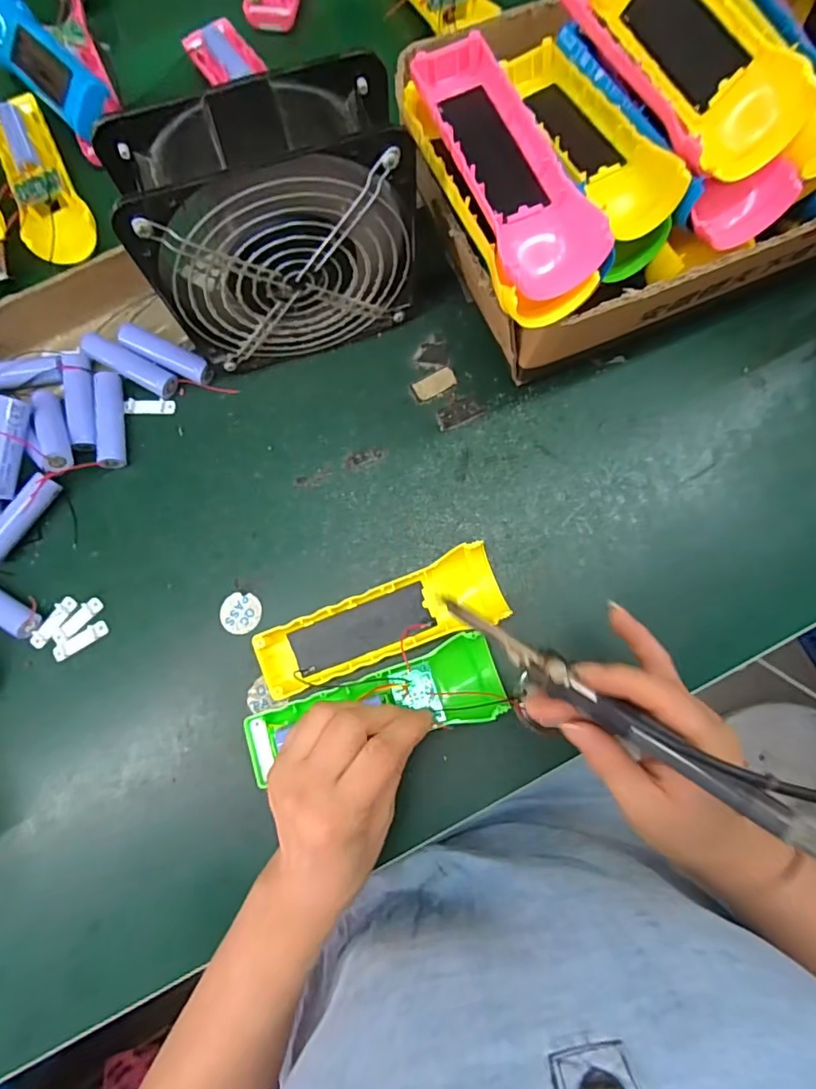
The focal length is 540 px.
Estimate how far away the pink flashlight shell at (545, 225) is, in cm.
27.9
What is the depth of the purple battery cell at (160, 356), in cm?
38.0
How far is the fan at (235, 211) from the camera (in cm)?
31.8
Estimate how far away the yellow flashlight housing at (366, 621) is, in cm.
33.9
